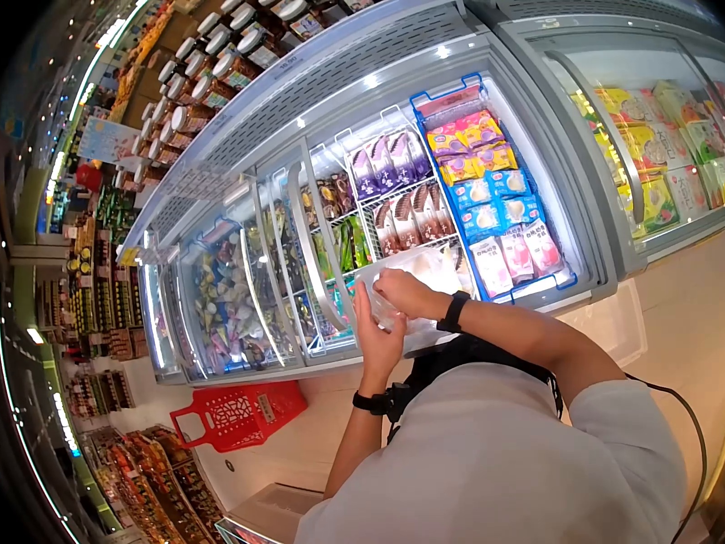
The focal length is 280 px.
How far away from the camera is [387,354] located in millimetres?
430

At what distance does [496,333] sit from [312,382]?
1.689 meters

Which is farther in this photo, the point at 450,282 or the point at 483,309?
the point at 450,282

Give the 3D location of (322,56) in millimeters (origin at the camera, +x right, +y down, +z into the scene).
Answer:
(-161, -783, 789)

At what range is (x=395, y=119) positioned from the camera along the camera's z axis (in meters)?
0.830

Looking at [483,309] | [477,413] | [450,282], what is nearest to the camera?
[477,413]

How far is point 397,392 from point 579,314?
1.126m

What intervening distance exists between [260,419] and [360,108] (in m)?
1.687

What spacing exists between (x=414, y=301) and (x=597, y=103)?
2.132 feet

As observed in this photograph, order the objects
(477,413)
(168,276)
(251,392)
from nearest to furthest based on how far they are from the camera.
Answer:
(477,413) < (168,276) < (251,392)

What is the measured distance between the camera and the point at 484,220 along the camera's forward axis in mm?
785

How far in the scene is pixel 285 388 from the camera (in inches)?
68.81

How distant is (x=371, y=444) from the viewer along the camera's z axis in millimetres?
407

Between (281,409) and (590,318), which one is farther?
(281,409)

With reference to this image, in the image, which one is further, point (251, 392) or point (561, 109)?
point (251, 392)

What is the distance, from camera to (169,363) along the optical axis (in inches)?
68.13

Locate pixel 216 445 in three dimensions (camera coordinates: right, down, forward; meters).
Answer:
(-1.059, 1.191, 1.493)

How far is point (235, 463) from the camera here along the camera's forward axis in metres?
2.485

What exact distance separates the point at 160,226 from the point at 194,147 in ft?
2.999

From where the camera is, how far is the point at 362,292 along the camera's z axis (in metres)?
0.481

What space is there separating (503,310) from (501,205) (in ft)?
1.565

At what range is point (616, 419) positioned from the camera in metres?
0.144

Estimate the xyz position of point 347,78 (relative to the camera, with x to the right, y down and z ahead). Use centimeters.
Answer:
(-5.9, -61.1, 73.0)
